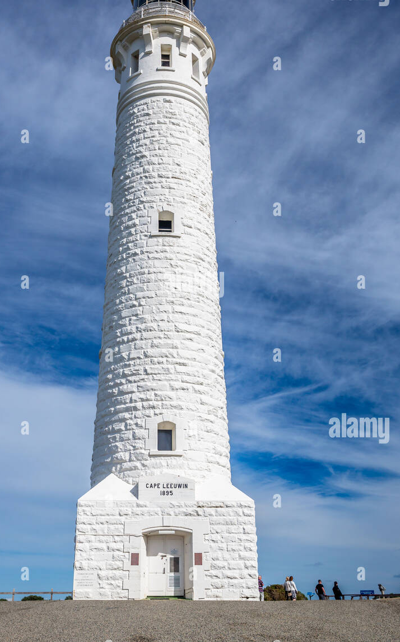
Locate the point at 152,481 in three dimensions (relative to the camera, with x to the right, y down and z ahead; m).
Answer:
(-1.42, 4.76, 16.95)

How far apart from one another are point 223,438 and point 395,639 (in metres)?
10.1

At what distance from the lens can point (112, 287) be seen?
2065 cm

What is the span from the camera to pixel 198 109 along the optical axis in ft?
77.4

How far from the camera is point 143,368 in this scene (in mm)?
18549

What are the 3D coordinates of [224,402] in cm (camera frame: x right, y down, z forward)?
(87, 282, 1990)

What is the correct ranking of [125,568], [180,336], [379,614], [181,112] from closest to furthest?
[379,614], [125,568], [180,336], [181,112]

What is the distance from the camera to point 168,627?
1000 cm

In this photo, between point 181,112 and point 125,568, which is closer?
point 125,568

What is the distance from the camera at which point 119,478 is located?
17.6 meters

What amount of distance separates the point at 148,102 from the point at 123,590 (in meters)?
17.6

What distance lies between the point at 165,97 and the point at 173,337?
1022cm

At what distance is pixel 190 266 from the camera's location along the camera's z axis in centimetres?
2024

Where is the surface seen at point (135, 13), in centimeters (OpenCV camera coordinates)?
(-280, -1330, 2436)

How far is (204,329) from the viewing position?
1975 cm

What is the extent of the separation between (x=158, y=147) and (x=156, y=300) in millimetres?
6436

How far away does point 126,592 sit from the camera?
52.0 feet

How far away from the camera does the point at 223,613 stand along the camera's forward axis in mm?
12045

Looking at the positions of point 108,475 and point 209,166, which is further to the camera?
point 209,166

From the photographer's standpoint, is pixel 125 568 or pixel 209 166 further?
pixel 209 166

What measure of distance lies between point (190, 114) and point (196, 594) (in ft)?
57.2

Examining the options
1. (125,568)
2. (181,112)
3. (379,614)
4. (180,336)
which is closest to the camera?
(379,614)

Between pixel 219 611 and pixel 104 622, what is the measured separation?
295 centimetres
